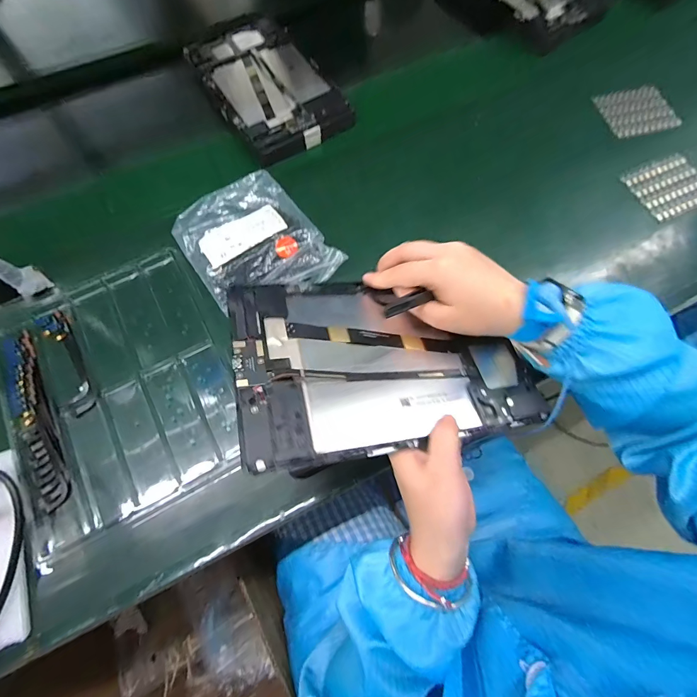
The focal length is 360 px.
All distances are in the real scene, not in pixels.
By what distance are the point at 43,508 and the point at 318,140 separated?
0.52m

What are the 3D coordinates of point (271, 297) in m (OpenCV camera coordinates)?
(-0.061, -0.040, 0.283)

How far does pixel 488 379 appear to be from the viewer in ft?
0.96

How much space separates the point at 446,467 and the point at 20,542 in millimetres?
374

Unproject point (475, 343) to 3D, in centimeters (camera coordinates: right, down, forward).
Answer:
(11.0, -0.5, 31.0)

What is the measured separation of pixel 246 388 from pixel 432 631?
7.92 inches

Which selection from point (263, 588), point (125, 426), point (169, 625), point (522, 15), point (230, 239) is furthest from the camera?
point (169, 625)

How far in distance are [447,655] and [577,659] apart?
0.08 metres

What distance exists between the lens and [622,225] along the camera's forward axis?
0.45 metres

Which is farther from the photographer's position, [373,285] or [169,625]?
[169,625]

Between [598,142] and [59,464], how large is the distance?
0.76 metres

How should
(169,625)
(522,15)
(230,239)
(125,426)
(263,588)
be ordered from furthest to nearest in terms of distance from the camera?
(169,625)
(522,15)
(263,588)
(230,239)
(125,426)

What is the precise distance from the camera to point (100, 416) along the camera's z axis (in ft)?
1.18

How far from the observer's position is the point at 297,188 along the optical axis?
0.49 meters

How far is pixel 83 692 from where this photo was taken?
23.51 inches

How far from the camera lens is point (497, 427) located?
266mm

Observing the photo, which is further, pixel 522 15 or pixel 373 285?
pixel 522 15

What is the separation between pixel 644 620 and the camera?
213 mm

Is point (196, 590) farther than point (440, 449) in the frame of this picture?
Yes

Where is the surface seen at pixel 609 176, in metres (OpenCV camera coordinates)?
(0.349, -0.230, 0.477)

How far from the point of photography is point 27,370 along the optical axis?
37.9 cm

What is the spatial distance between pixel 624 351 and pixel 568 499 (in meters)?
0.93

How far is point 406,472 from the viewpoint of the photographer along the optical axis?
0.25 m
